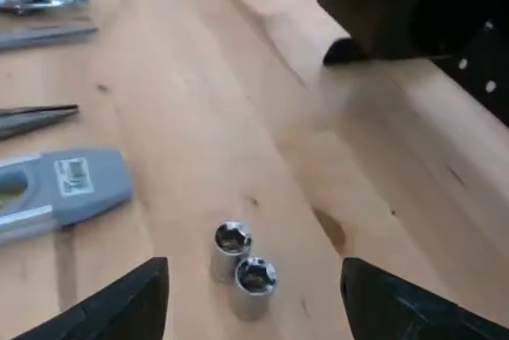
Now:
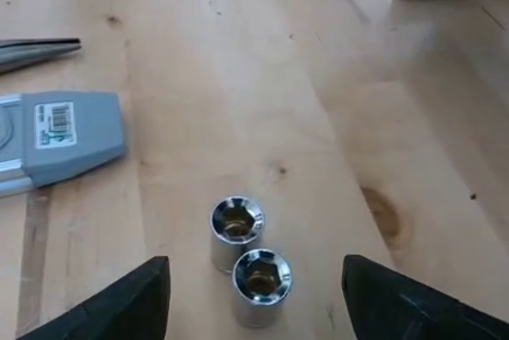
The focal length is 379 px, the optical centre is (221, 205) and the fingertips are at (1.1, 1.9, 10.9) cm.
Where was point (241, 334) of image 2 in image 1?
[239, 328]
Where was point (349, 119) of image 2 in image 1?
[300, 161]
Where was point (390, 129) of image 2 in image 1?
[330, 166]
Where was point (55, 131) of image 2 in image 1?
[74, 181]
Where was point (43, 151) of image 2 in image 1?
[68, 197]
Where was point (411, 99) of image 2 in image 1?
[343, 144]
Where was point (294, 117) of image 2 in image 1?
[258, 161]
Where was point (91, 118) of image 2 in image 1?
[102, 169]
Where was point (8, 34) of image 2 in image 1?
[12, 102]
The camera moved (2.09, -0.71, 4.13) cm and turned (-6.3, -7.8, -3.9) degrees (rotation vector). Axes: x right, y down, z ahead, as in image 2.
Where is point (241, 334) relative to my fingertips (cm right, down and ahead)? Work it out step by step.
Same point in image 1: (239, 328)
Lens distortion: small
Corrected for the turn = (239, 328) rotated by (6.3, 7.8, 3.9) degrees = (283, 287)
Shift in y = 287 - 334 = -47 px
Pixels from centre = 287 - 205 = 82 px
Depth = (focal length · move down - pixels from centre · move ahead) / shift = (379 · (-0.71) - 82 · 4.13) / (-47) = (-269.09 - 338.66) / (-47) = -607.75 / (-47) = 12.9 cm
Right of the camera = (x - centre x) · depth / focal length = (241 - 221) · 12.9 / 379 = 0.7 cm
Down from the camera = (y - centre y) · depth / focal length = (334 - 205) · 12.9 / 379 = 4.4 cm
Offset = (right, down, depth) - fingertips = (0.7, 4.4, 12.9) - (1.1, 1.9, 10.9) = (-0.4, 2.5, 2.0) cm
Between the fingers? no
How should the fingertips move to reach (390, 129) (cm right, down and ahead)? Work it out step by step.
Same point in image 1: (330, 166)
Lens distortion: small
Corrected for the turn = (330, 166) rotated by (6.3, 7.8, 3.9) degrees = (395, 130)
Shift in x = 395 - 390 = 5 px, too small to triangulate
Depth ≈ 17.0 cm
Right of the camera = (x - centre x) · depth / focal length = (390 - 221) · 17.0 / 379 = 7.6 cm
Down from the camera = (y - centre y) · depth / focal length = (129 - 205) · 17.0 / 379 = -3.4 cm
Offset = (right, down, depth) - fingertips = (7.6, -3.4, 17.0) - (1.1, 1.9, 10.9) = (6.5, -5.3, 6.1) cm
Between the fingers? no
